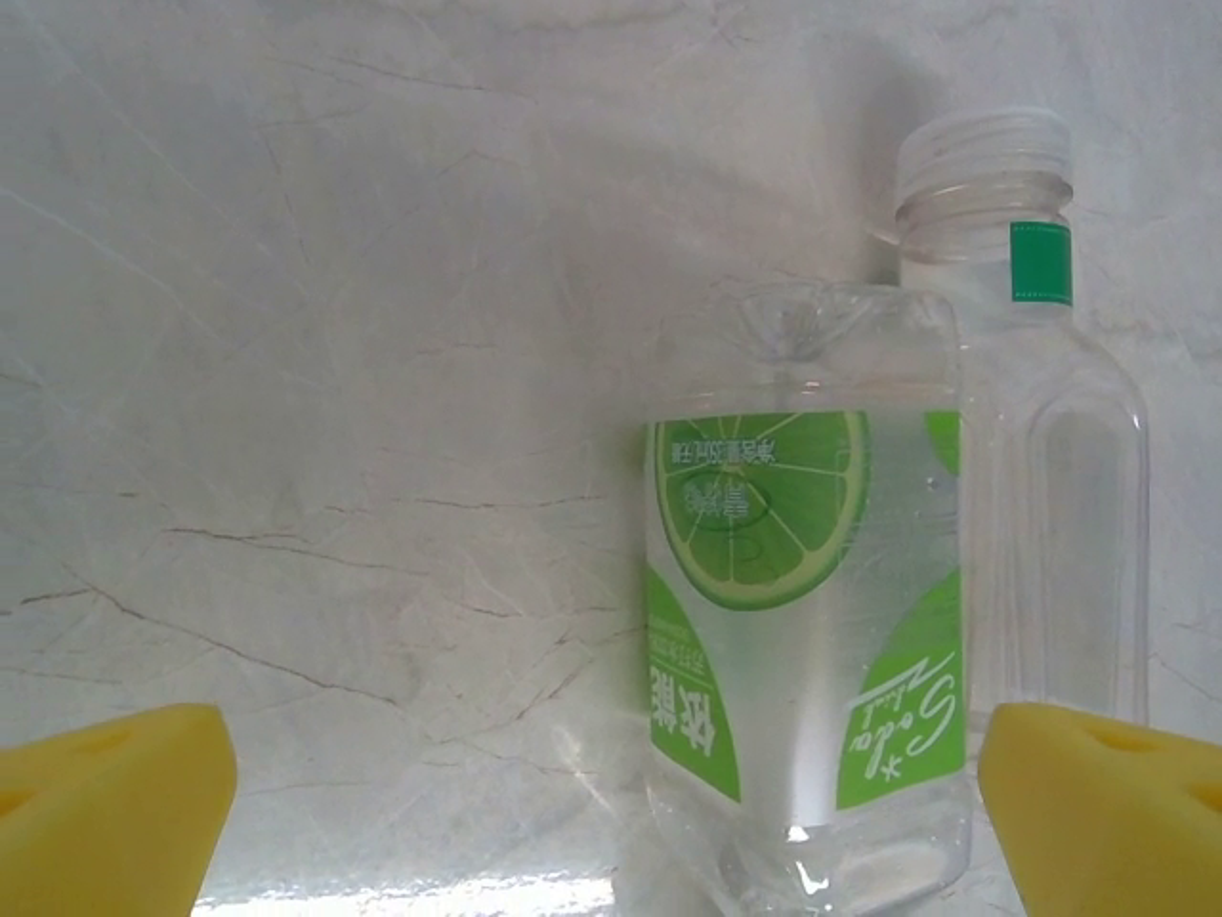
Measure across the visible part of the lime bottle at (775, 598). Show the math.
Physical size ≈ 6.2 cm
Edge pixels: (648, 601), (959, 595)
Apparent size = √((959 - 648)² + (601 - 595)²) = 311 px
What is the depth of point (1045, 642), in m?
0.158
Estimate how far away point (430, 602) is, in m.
0.157
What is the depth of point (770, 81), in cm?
19.7
